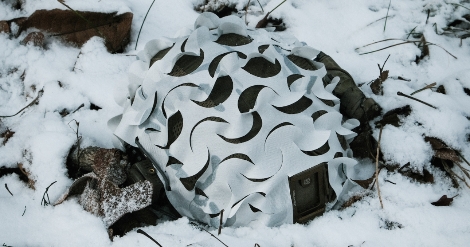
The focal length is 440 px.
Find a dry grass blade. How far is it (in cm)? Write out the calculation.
Position in the image: (402, 43)
Endpoints: (356, 48), (456, 56)
Size in pixels = √((456 - 356)² + (56 - 48)²) = 100 px
Real size ≈ 14.7 cm
Distance from the camera = focal length · real size / size in pixels = 440 · 14.7 / 100 = 64.7 cm
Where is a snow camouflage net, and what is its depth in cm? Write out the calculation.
Position in the image: (233, 119)
Endpoints: (129, 78), (351, 168)
Size in pixels = √((351 - 129)² + (168 - 78)²) = 240 px
Real size ≈ 25.9 cm
Distance from the camera = focal length · real size / size in pixels = 440 · 25.9 / 240 = 47.5 cm
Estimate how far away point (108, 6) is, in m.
0.65
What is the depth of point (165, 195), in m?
0.50
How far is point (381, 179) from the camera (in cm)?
51.8
